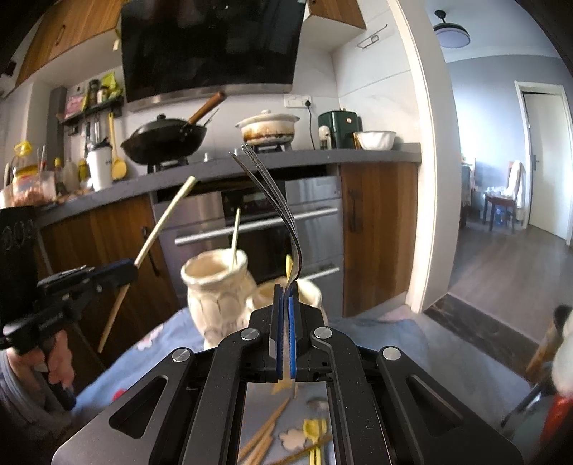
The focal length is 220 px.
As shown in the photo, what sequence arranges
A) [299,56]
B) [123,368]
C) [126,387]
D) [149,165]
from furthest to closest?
[299,56] → [149,165] → [123,368] → [126,387]

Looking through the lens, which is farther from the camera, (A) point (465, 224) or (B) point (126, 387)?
(A) point (465, 224)

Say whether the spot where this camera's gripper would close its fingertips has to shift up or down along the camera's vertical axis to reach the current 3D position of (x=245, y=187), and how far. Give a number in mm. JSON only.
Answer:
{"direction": "up", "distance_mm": 179}

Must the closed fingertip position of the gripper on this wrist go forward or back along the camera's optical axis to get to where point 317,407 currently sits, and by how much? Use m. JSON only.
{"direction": "forward", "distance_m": 0.070}

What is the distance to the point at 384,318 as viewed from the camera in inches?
39.38

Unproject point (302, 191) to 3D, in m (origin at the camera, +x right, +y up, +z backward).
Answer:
(0.048, 0.142, -0.677)

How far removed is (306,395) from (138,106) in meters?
1.315

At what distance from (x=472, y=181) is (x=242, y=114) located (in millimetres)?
2920

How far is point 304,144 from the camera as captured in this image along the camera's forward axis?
121.5cm

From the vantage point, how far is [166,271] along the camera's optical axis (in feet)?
1.909

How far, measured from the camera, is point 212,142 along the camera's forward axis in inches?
41.55

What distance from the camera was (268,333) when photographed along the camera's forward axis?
0.082m

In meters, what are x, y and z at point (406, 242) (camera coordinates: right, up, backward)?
(0.567, -0.027, -0.939)

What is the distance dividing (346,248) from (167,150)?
2.490 feet

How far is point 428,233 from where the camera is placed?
864 mm

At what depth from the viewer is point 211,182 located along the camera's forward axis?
0.645m

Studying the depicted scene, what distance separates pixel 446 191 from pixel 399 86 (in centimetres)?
54.2

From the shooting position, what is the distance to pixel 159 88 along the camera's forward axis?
783 millimetres

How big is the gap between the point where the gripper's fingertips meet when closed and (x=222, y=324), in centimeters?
13.7

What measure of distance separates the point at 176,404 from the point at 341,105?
152.7cm

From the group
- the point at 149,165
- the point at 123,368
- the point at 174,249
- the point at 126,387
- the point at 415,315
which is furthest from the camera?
the point at 415,315

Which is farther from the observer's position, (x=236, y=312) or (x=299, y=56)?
(x=299, y=56)

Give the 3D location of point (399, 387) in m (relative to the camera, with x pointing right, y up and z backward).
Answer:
(0.034, -0.046, -0.049)

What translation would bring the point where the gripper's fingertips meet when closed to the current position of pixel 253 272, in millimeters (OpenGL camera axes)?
(-109, -77, -567)

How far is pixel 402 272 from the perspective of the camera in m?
0.989

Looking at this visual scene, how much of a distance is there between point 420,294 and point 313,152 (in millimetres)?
892

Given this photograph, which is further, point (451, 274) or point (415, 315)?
point (451, 274)
